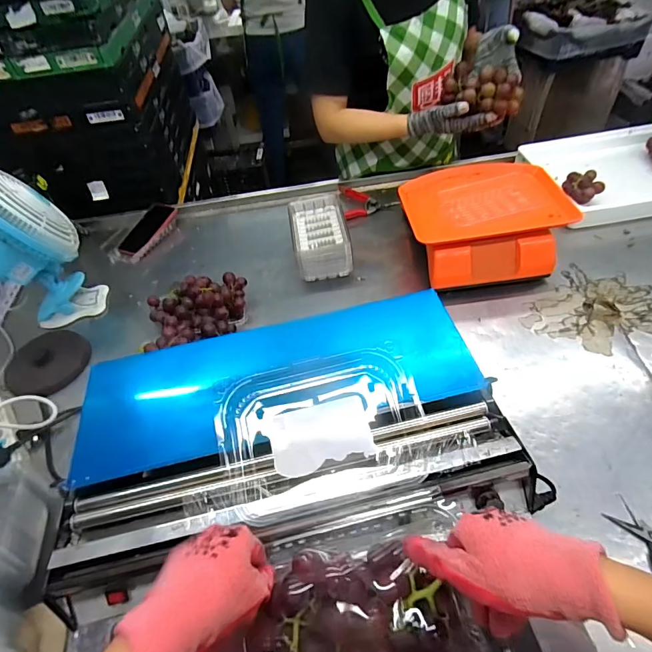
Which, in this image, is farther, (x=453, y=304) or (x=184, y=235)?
(x=184, y=235)

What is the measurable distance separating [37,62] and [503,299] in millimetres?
1030

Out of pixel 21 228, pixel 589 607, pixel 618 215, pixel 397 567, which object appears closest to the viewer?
pixel 589 607

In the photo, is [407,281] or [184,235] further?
[184,235]

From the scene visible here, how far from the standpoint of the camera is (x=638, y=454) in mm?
571

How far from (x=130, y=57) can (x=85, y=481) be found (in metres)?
0.933

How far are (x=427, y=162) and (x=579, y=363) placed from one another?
0.634 metres

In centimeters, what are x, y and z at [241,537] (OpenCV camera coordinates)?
(-6.6, 16.6, 31.7)

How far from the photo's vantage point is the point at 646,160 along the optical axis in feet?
3.302

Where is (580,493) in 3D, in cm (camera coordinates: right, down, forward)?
(34.5, 22.7, 54.8)

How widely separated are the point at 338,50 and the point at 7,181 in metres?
0.682

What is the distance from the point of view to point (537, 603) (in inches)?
9.89

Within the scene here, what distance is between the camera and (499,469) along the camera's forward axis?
1.334 ft

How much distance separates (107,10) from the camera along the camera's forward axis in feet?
2.690

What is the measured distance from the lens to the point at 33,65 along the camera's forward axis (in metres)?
0.801

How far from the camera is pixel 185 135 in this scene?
4.116 ft

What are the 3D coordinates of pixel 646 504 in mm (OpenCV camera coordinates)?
(422, 235, 533)

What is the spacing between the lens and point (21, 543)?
1.658 ft

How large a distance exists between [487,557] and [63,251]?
0.796m

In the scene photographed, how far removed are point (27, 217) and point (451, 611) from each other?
78.0cm

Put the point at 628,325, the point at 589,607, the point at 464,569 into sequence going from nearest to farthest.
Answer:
the point at 589,607
the point at 464,569
the point at 628,325

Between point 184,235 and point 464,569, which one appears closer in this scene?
point 464,569

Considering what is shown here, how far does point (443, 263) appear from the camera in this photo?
758mm
